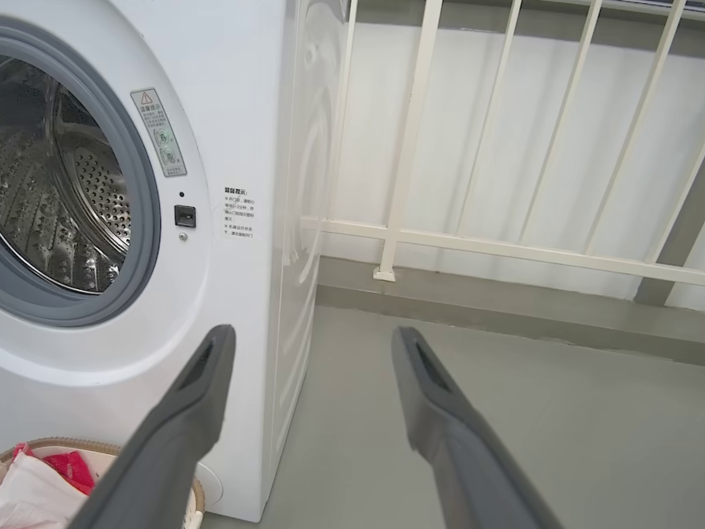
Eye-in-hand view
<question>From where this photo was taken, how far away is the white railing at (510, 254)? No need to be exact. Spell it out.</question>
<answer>one thousand three hundred seventy-two millimetres</answer>
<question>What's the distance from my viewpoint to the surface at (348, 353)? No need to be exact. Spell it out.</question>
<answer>one thousand sixty-eight millimetres</answer>
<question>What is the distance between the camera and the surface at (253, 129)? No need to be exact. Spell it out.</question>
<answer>three hundred fifty-eight millimetres</answer>
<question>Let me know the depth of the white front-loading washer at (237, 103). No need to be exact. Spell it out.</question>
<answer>three hundred fifty-one millimetres</answer>
